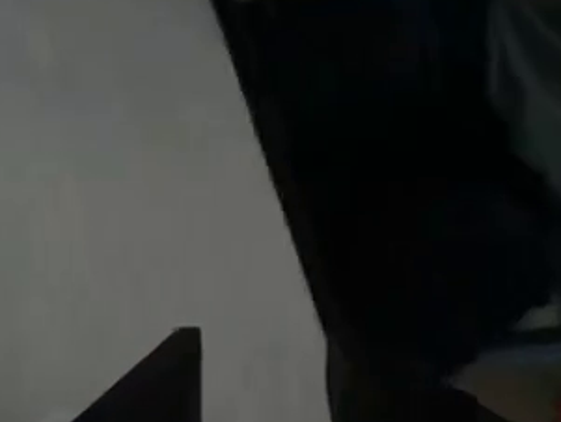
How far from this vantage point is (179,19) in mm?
273

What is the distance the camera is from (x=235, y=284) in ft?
0.77

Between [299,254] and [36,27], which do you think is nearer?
[36,27]

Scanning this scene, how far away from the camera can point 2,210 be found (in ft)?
0.62

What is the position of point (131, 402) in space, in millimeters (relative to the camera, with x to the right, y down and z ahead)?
(-18, 24, 71)

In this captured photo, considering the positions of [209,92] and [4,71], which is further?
[209,92]

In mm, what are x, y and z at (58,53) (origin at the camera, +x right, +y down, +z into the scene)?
(-85, -60, 226)

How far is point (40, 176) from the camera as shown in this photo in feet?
0.66

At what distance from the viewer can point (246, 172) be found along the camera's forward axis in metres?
0.26

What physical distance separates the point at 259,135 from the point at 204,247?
0.220 feet

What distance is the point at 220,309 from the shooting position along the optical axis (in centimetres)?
22.6

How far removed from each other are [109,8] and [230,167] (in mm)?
83

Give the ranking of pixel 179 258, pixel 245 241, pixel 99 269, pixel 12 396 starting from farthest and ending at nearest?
pixel 245 241
pixel 179 258
pixel 99 269
pixel 12 396

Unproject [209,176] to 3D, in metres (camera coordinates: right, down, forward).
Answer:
(-0.030, -0.014, 0.248)

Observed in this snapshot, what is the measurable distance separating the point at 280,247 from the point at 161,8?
0.12 metres

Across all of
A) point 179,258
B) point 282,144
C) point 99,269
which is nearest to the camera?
point 99,269

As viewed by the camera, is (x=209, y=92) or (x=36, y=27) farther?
(x=209, y=92)

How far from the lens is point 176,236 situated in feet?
0.74

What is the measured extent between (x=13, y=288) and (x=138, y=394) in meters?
0.13

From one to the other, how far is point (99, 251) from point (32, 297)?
3.0cm

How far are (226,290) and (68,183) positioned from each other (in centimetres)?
7.2

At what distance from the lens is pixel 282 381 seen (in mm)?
230

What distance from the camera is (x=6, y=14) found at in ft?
0.72
